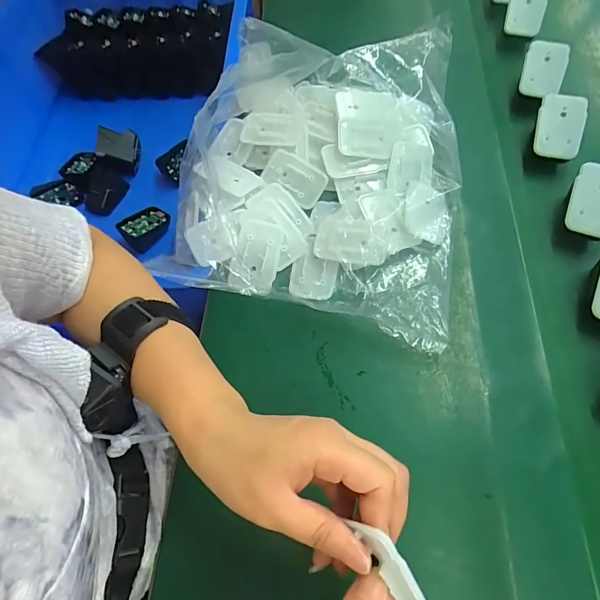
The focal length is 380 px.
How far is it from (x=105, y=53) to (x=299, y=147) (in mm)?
468

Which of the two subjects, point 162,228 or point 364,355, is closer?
point 364,355

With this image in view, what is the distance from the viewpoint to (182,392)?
23.3cm

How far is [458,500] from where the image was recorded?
27.6 centimetres

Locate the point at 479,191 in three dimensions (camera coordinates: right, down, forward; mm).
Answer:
(176, -106, 375)

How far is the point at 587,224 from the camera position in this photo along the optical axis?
338 millimetres

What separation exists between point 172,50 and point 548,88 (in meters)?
0.56

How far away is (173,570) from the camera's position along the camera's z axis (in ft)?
0.98

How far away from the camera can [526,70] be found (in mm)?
406

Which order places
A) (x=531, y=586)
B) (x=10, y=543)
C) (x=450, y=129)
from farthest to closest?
1. (x=450, y=129)
2. (x=531, y=586)
3. (x=10, y=543)

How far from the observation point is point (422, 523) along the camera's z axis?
0.27m

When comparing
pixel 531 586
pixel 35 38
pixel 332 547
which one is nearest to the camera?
pixel 332 547

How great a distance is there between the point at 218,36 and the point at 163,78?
136 millimetres

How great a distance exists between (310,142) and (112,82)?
0.48 metres

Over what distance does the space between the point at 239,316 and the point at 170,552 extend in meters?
0.20

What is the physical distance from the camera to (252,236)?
0.37 meters

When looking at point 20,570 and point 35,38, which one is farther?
point 35,38

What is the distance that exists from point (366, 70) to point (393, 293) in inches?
8.63

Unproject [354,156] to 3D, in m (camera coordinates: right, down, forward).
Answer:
(0.056, -0.147, 0.392)

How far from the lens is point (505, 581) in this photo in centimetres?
25.1

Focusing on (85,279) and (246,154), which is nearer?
(85,279)

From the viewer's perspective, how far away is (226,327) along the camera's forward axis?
358mm

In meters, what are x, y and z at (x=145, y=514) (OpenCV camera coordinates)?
(-0.115, 0.160, 0.285)
